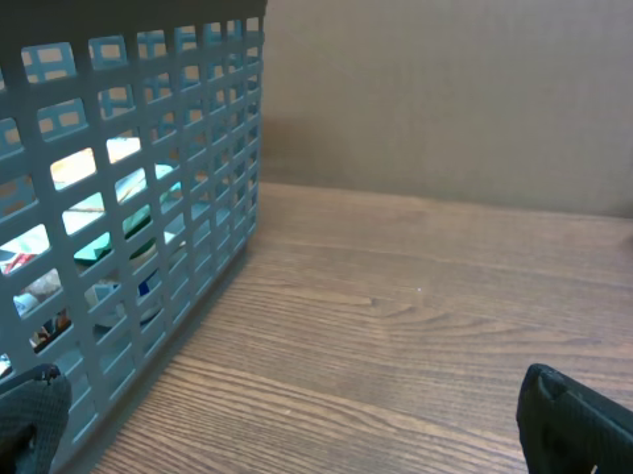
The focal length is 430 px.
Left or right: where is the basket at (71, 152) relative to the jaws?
left
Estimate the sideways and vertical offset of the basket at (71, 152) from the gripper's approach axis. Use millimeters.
101 to the left / 21 up
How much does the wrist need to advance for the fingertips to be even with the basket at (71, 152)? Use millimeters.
127
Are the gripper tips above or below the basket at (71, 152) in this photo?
below
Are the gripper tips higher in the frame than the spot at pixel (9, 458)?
yes
